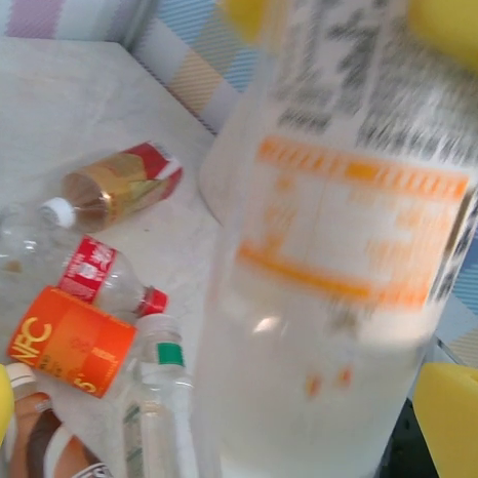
Considering the gripper fingers open to 2 in, is the orange NFC-label bottle at [64, 339] too wide to fit between them? Return a boolean.
True
Assuming the orange NFC-label bottle at [64, 339] stays put, should the brown bottle at [43, 449] be carried down or up in the picture to reach it?
Up.
